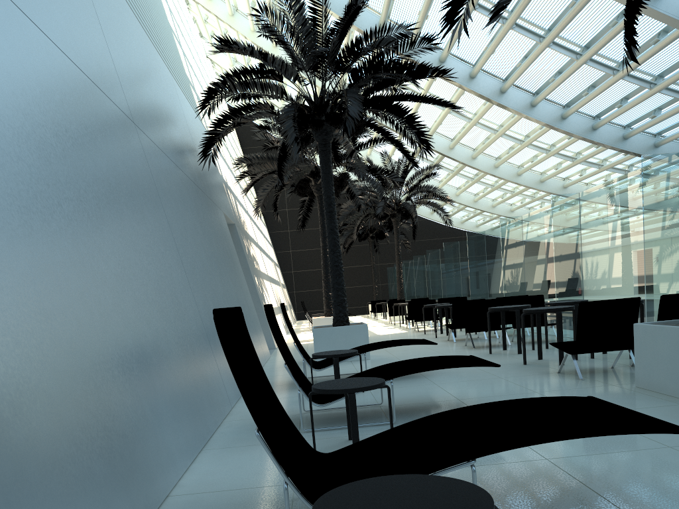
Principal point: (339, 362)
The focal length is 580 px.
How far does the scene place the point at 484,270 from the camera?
16060 mm

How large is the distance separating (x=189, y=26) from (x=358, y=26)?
8.88m

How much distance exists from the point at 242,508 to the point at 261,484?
0.42 m

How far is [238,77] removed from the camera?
10211 millimetres

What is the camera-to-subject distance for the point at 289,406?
645 cm

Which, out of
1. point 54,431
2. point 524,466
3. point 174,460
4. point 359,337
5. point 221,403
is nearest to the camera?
point 54,431

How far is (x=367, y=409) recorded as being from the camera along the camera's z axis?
5883 mm

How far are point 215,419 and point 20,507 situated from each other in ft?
11.6

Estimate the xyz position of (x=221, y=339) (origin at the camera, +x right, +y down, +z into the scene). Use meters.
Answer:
(-0.49, -0.10, 2.41)

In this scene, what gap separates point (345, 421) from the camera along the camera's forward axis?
17.8ft

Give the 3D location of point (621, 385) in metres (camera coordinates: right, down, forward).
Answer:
(2.94, 0.24, 6.02)

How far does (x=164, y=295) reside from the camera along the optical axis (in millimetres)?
5165

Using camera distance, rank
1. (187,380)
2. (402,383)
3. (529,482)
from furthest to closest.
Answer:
(402,383) > (187,380) > (529,482)

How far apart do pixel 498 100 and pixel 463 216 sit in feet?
60.9

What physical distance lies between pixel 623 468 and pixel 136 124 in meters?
5.85

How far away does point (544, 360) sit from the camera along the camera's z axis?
332 inches

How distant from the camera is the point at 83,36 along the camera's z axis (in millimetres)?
5220

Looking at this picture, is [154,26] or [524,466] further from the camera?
[154,26]

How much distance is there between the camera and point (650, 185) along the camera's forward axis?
7512 mm

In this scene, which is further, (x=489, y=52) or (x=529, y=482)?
(x=489, y=52)

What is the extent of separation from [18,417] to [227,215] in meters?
11.6

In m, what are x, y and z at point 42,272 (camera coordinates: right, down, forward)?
(-1.49, -0.45, 2.90)
